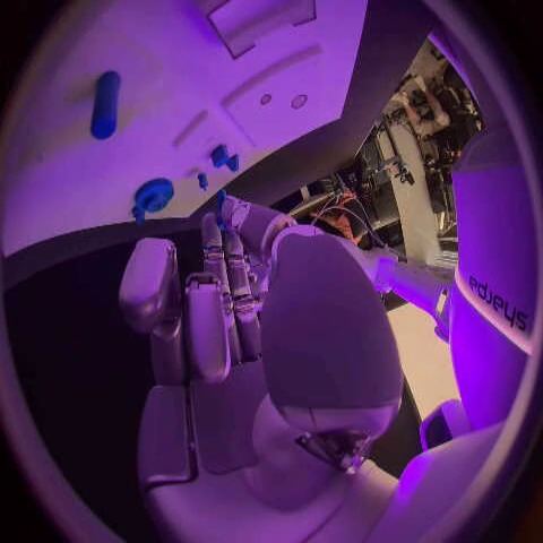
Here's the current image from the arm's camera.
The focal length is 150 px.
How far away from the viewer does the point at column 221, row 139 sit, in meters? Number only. 0.169
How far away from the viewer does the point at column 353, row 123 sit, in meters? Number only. 0.249
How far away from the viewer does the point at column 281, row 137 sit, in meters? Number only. 0.226
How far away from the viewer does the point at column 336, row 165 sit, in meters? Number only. 0.524
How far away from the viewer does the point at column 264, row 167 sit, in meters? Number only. 0.324
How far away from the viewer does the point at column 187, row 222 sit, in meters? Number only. 0.388
